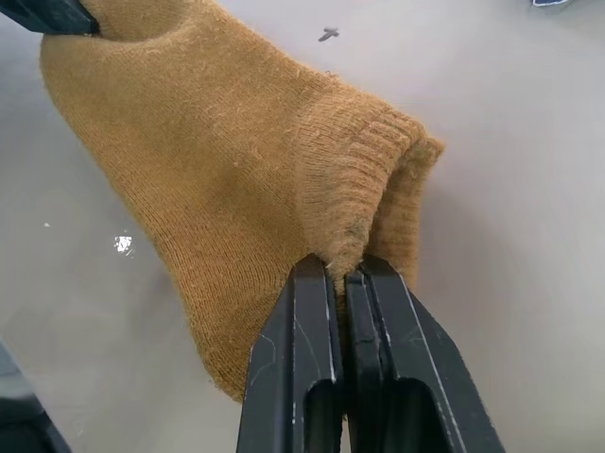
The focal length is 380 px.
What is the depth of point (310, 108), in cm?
10.9
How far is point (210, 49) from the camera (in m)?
0.131
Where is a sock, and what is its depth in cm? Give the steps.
Position in the image: (249, 160)
Edges: (135, 215), (355, 89)
Size in pixels = √((355 − 135)² + (215 − 89)²) = 254 px
True size ≈ 7.7 cm
Distance = focal length × true size ÷ size in pixels = 380 × 7.7 ÷ 254 = 11.5 cm
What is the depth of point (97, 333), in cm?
13.8
